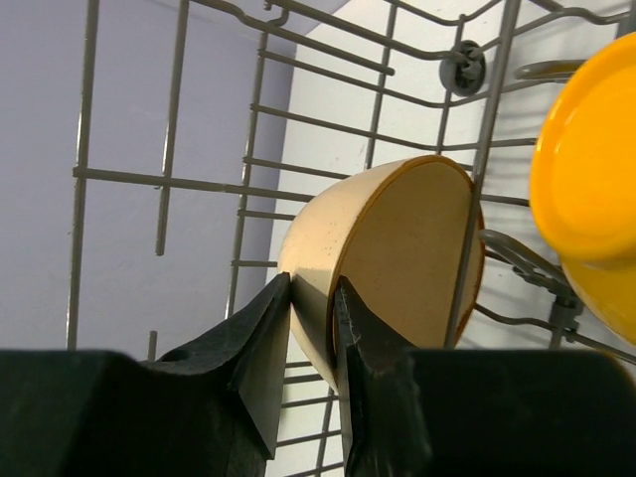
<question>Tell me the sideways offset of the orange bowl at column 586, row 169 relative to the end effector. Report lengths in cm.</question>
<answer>Right by 7.0 cm</answer>
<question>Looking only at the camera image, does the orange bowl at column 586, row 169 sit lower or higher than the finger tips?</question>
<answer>Higher</answer>
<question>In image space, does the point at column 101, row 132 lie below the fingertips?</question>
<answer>No</answer>
